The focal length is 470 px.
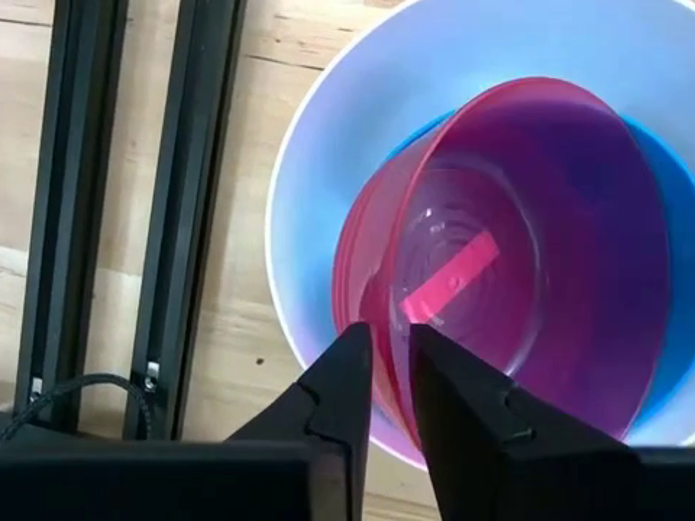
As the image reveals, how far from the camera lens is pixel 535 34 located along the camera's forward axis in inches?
7.05

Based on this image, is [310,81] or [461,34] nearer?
[461,34]

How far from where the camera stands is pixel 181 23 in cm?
19.3

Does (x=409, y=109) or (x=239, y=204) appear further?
(x=239, y=204)

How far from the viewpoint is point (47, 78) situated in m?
0.216

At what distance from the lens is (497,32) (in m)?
0.178

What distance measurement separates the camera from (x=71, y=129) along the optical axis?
0.200m

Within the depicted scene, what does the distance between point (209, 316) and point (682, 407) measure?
0.632ft

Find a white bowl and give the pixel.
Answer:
(310, 188)

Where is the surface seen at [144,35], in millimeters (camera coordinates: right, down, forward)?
(-91, -101, 209)

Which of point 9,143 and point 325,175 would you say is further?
point 9,143

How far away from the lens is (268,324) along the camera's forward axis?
0.214 metres

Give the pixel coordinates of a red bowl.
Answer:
[529, 246]

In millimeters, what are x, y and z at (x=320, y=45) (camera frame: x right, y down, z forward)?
(-11, -91, 199)

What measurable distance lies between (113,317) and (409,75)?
0.567ft

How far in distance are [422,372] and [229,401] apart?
0.158m

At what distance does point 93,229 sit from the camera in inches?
8.51

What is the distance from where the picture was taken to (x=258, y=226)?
21.0 centimetres

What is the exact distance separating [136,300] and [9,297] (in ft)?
0.225
